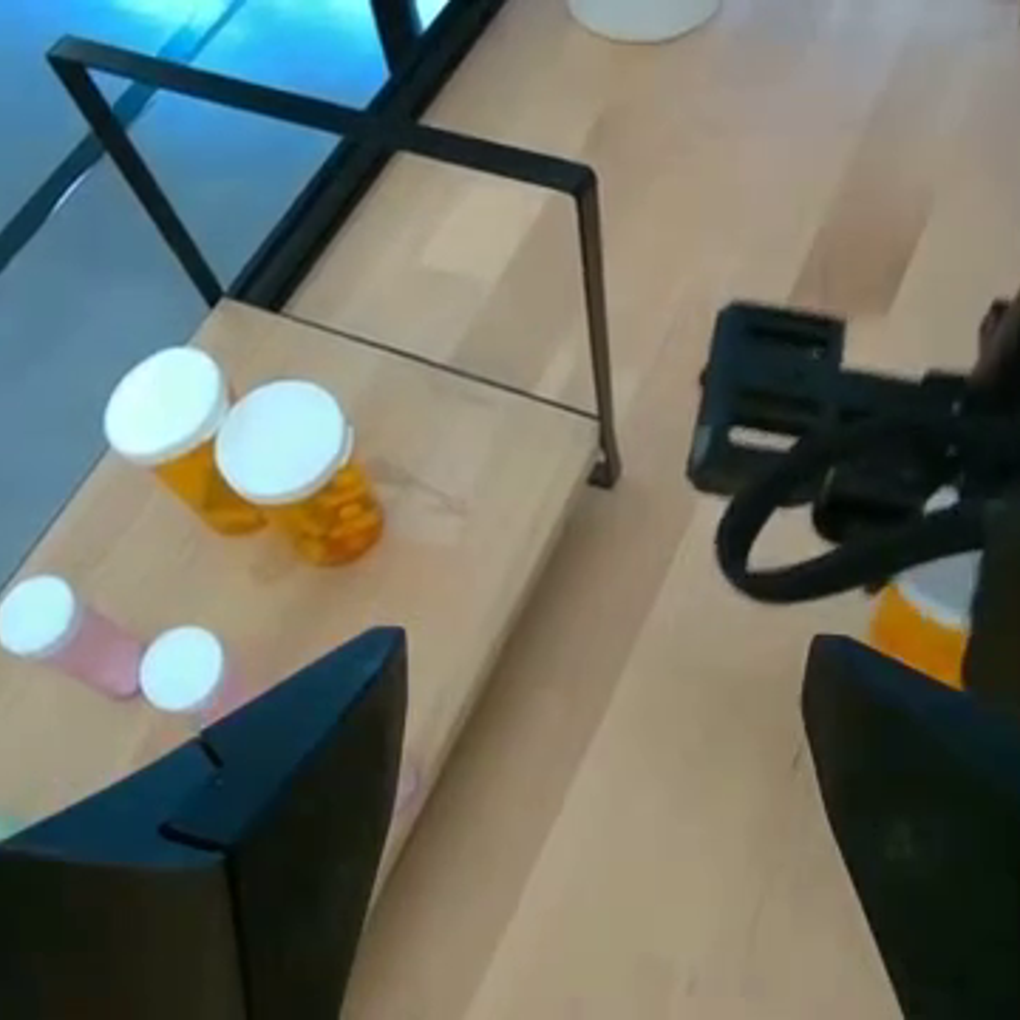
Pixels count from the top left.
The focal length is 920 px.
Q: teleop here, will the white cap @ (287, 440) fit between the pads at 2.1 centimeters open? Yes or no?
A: No.
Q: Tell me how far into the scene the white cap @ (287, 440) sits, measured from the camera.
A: 31.1 centimeters.
